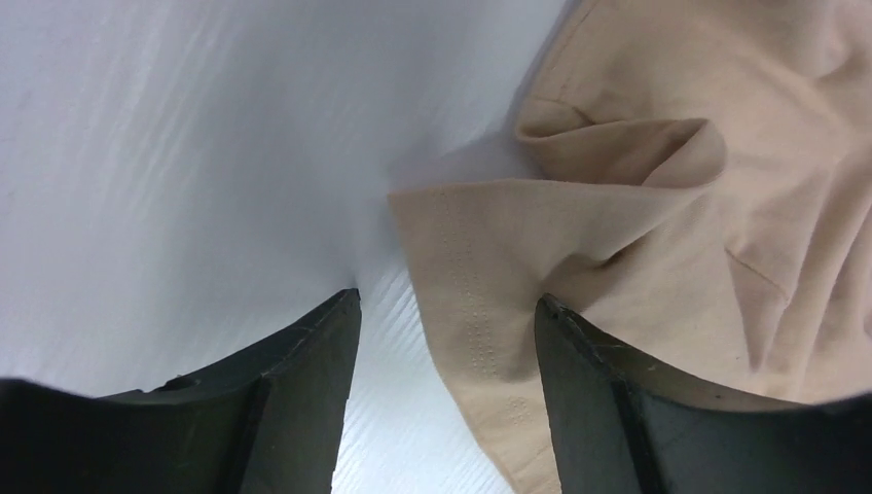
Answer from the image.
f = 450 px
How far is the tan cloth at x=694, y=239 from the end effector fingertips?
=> 8.2 cm
